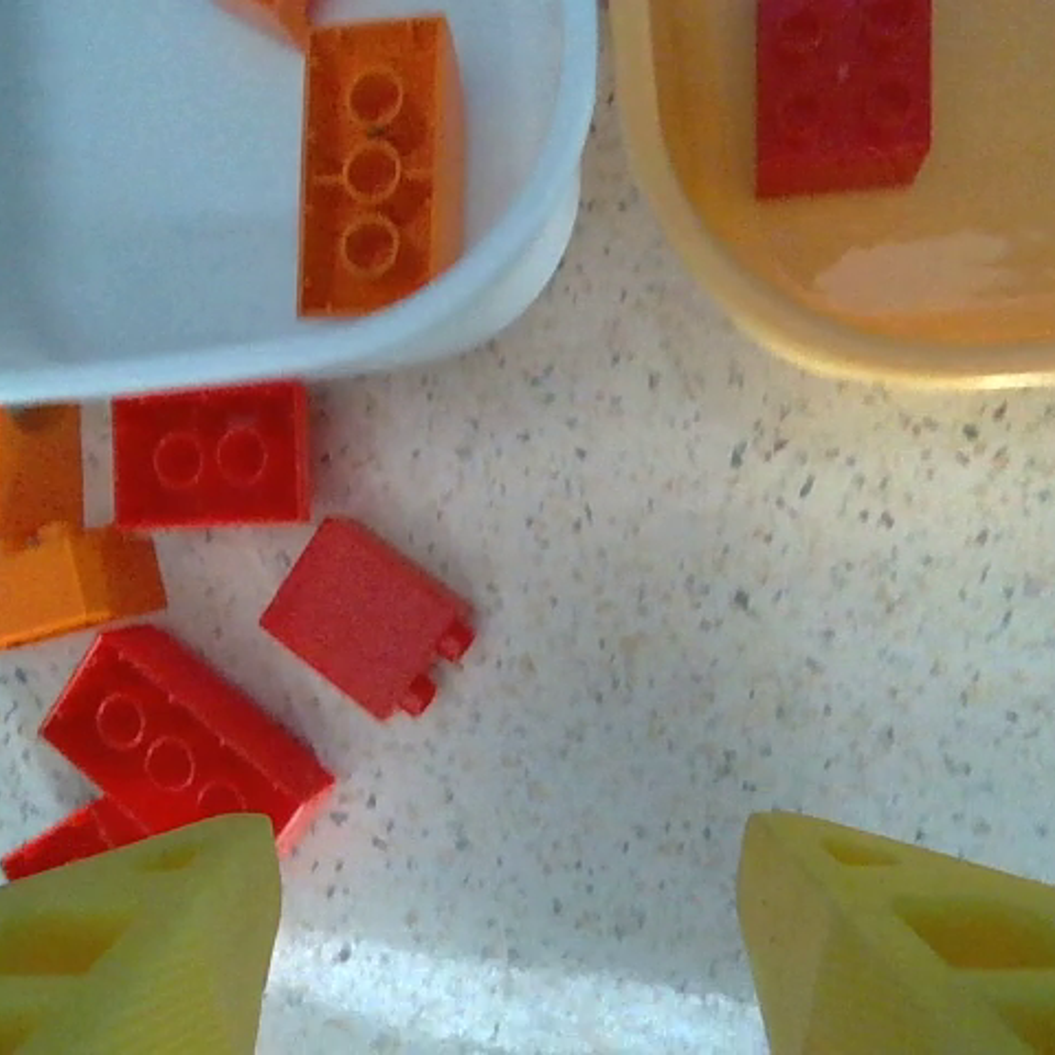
Would you mind estimating how wide the small red lego at (x=361, y=614) is? Answer in cm.

3.9

What's the camera's distance to the orange brick at (x=385, y=115)? Answer in cm.

18.6

